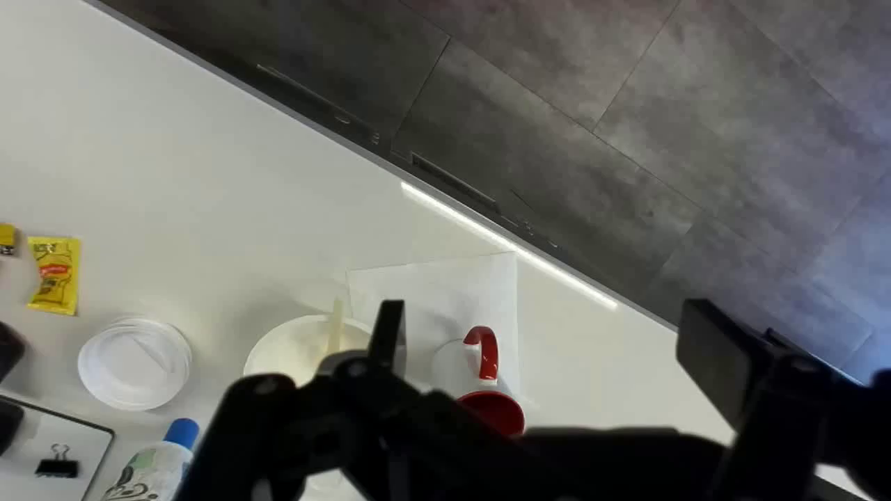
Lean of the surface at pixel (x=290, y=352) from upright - 61 deg
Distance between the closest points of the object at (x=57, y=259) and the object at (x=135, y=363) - 0.029 meters
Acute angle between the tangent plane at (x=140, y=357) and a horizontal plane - 4 deg
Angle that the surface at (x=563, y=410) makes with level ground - 0 deg
